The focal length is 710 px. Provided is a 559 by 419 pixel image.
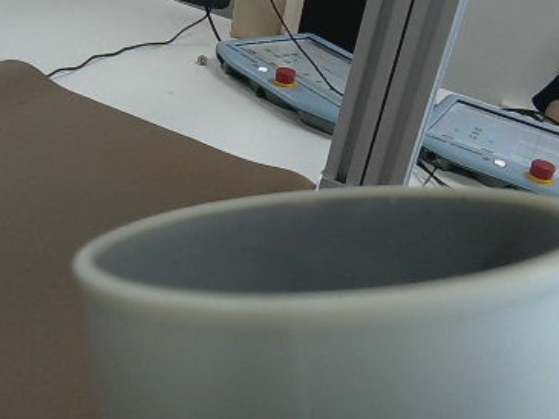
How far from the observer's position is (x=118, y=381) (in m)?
0.118

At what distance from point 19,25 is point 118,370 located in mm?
1087

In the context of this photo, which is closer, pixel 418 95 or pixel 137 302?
pixel 137 302

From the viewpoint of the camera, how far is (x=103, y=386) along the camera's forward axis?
0.404 ft

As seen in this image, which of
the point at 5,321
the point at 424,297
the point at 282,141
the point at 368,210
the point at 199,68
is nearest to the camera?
the point at 424,297

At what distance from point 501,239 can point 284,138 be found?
761 millimetres

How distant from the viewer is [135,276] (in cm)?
15.2

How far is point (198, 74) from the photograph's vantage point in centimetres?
105.0

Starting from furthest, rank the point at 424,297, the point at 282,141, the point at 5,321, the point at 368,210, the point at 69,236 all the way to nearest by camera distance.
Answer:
the point at 282,141 → the point at 69,236 → the point at 5,321 → the point at 368,210 → the point at 424,297

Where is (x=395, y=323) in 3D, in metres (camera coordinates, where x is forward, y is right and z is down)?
(0.104, 0.017, 0.016)

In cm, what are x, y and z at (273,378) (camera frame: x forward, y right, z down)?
(10.6, -0.1, 2.5)

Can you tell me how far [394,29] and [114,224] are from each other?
0.768 feet

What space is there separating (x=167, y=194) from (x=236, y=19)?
75.3 cm

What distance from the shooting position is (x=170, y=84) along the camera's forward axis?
995mm

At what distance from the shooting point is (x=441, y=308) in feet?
0.342

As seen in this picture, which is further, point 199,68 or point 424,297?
point 199,68

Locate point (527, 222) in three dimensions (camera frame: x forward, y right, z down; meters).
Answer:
(0.154, 0.054, 0.003)

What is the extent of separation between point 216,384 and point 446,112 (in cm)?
95.2

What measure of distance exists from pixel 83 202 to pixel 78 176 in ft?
0.123

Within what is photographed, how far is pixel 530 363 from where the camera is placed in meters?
0.109

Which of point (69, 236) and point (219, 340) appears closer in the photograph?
point (219, 340)

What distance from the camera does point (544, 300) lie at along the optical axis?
11.0 cm

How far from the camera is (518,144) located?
958 mm
